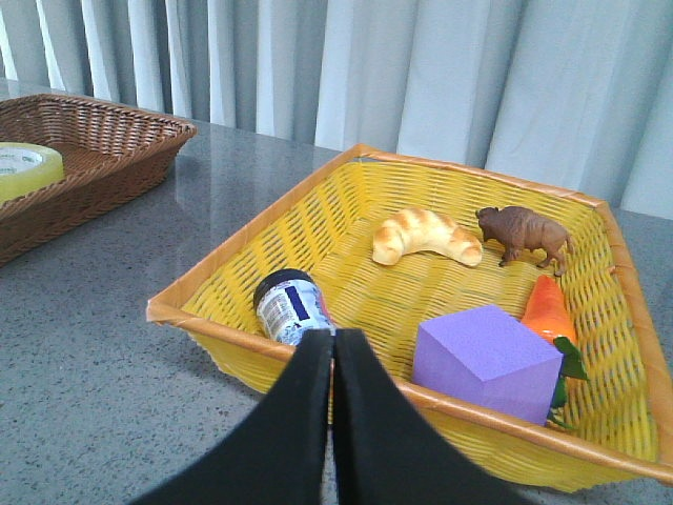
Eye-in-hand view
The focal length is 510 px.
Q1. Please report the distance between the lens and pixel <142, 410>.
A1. It's roughly 0.302 m from the lens.

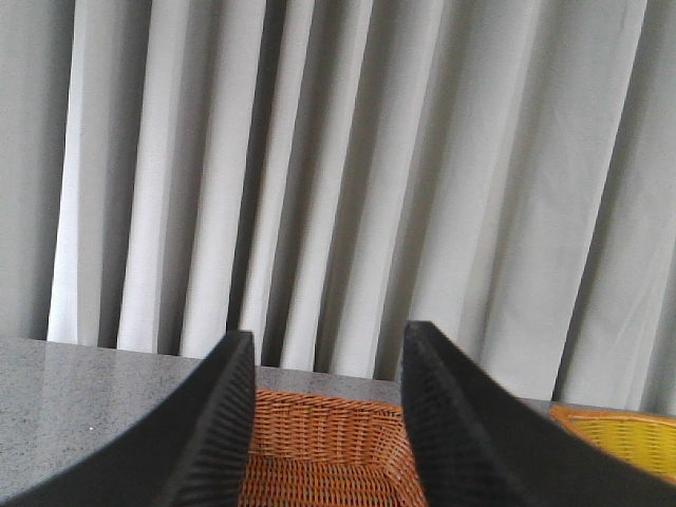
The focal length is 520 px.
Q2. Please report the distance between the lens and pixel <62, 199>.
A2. It's roughly 0.678 m from the lens.

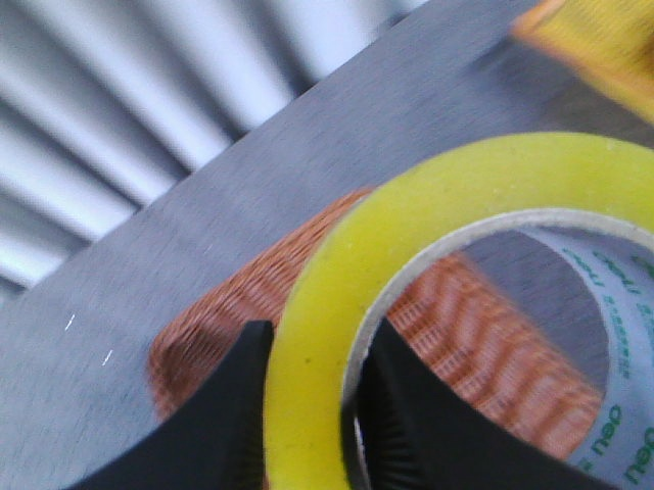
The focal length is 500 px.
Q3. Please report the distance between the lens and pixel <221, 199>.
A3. It's roughly 0.522 m from the lens.

